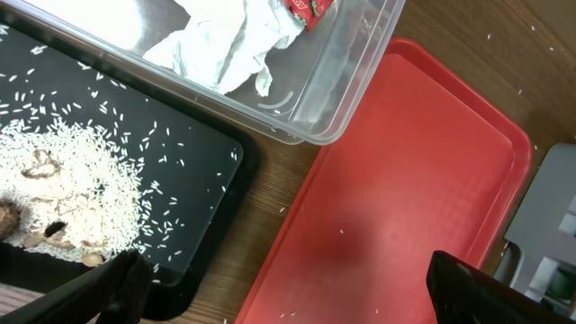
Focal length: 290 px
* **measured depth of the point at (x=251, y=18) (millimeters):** 258
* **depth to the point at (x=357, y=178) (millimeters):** 340
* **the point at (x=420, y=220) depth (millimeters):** 378
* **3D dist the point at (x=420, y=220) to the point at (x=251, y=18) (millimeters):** 312
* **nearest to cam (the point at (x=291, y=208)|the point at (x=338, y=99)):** point at (x=338, y=99)
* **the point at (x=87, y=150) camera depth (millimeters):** 252
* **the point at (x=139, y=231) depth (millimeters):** 275
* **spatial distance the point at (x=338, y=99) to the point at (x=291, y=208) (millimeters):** 146
